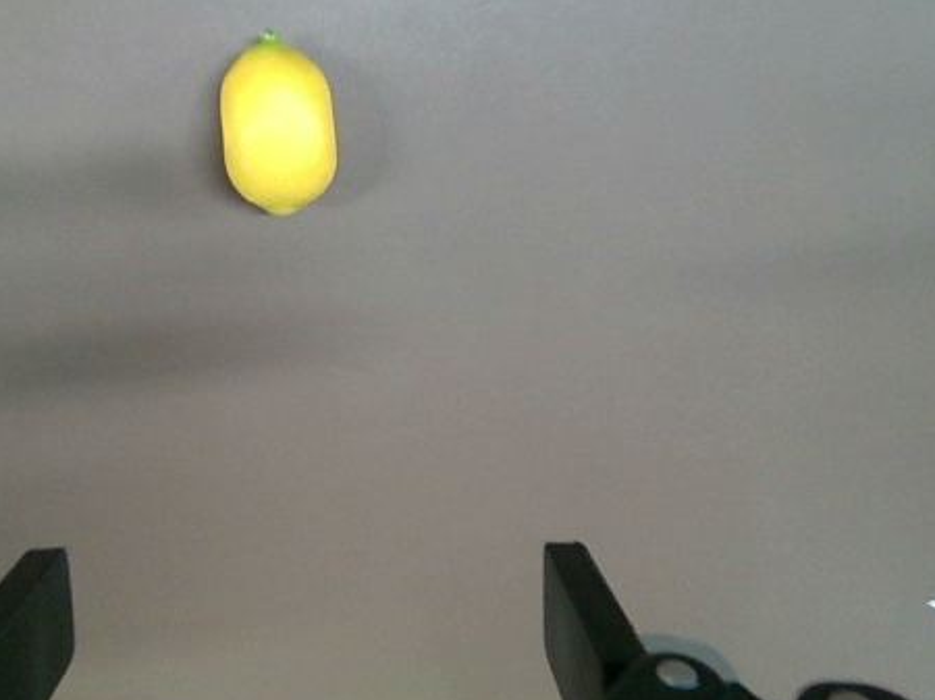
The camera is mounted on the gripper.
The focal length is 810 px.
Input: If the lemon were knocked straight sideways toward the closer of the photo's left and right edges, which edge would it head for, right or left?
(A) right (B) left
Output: (B) left
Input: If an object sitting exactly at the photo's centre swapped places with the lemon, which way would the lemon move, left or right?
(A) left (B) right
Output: (B) right
